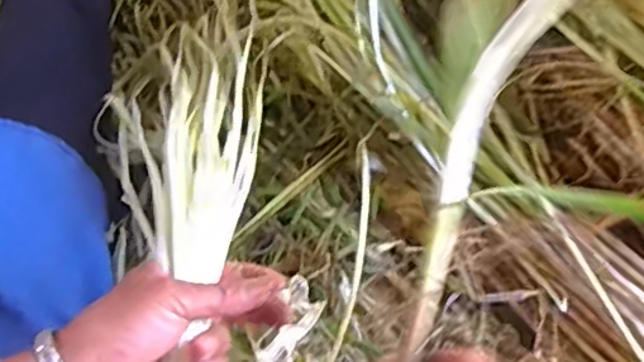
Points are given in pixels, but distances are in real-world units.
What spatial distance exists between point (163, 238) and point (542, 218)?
0.28 metres

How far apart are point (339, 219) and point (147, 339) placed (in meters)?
0.23

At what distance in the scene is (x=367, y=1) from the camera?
0.56 meters

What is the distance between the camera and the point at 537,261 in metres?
0.57

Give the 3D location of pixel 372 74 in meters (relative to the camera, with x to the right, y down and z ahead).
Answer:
(0.039, -0.084, 0.569)

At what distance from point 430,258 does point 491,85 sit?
10.5 centimetres

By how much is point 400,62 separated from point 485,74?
0.502ft

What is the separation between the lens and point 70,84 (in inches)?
28.88

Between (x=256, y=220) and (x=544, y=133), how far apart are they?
0.24 m

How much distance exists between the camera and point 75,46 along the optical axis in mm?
728

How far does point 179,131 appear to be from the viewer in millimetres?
522

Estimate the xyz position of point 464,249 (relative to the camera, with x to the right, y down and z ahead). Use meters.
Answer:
(0.112, 0.055, 0.568)

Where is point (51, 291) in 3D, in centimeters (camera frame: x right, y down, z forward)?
(-20.2, 8.3, 52.8)

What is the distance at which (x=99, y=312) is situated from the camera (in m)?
0.39

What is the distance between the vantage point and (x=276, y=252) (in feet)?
1.94

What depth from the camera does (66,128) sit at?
0.74 m

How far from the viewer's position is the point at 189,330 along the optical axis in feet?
1.38
